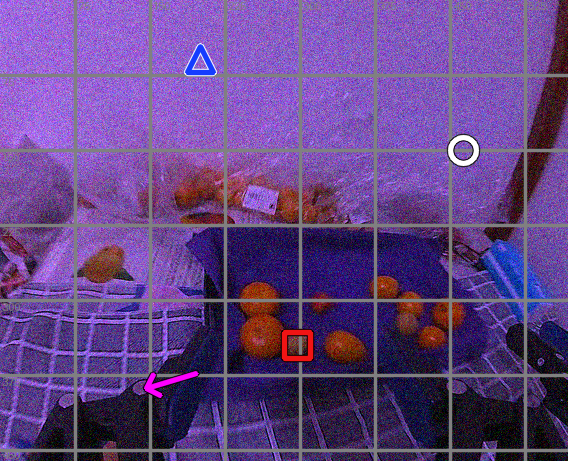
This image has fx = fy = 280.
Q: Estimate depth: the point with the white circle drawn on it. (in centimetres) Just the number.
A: 52.5
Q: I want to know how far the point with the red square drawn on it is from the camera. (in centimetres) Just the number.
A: 24.7
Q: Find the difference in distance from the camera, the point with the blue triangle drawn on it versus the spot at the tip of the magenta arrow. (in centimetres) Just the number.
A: 32.8
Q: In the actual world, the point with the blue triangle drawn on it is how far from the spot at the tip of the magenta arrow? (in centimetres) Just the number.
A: 47.9
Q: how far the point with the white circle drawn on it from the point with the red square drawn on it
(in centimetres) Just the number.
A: 56.4
